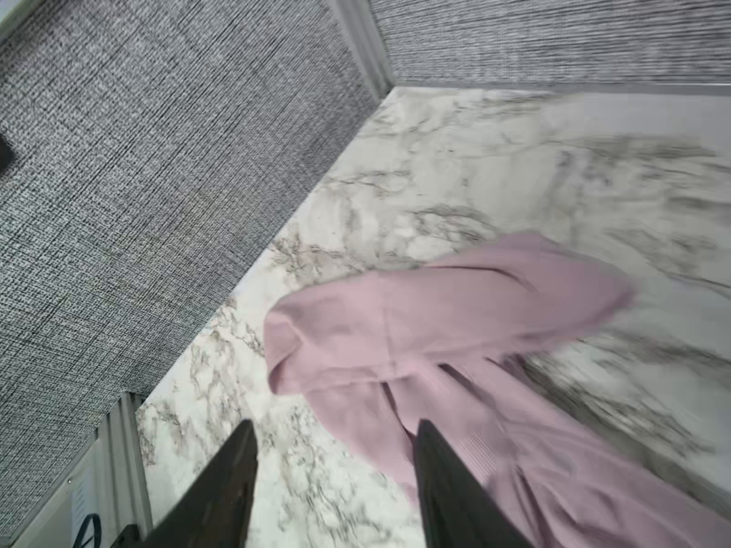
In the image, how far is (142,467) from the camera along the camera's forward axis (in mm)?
416

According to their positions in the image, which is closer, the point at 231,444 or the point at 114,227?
the point at 231,444

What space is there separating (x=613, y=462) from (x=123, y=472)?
564 millimetres

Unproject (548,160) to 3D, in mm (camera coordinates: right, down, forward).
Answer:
(197, -116, 351)

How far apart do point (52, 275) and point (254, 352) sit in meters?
0.303

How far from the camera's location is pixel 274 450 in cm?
33.9

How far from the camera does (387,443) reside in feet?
0.895

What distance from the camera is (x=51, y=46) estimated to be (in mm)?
313

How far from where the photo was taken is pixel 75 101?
0.343 metres

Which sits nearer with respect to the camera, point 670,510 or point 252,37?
point 670,510

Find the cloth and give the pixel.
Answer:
[433,322]

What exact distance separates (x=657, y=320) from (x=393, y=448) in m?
0.220

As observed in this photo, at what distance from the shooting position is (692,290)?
0.816 ft

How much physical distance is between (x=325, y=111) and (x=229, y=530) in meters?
0.601

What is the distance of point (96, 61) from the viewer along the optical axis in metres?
0.342

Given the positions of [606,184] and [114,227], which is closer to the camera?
[606,184]

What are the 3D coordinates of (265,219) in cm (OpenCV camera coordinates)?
(-19.3, -9.8, 57.0)

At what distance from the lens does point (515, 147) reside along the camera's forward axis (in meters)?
0.377
